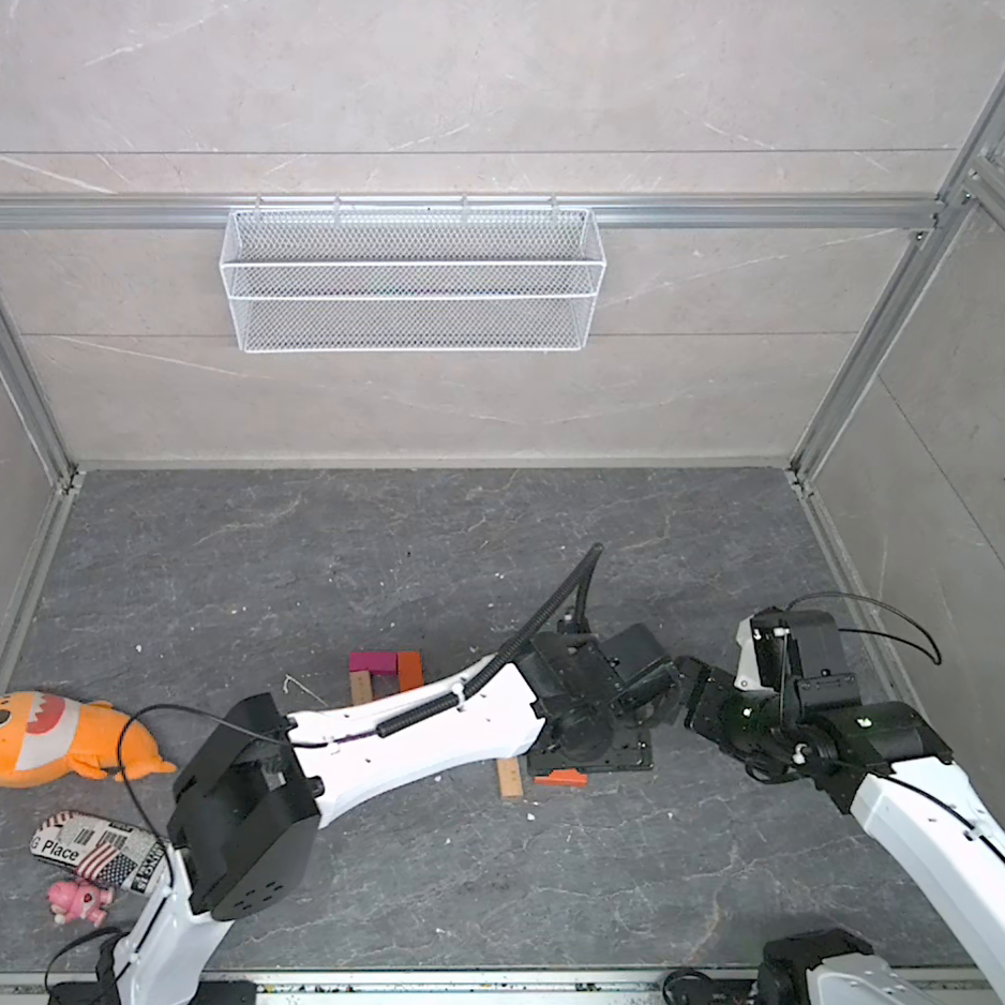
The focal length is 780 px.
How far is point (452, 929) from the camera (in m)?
0.807
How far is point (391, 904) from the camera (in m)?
0.826
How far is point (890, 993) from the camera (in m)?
0.584
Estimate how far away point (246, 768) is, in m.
0.538
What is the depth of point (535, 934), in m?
0.806
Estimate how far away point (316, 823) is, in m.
0.457
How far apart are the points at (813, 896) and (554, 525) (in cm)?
55.6
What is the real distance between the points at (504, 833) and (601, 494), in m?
0.551
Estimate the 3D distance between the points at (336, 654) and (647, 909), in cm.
46.2
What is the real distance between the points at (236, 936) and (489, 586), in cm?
53.3
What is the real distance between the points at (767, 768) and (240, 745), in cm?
51.5
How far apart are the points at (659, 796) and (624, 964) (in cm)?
18.7
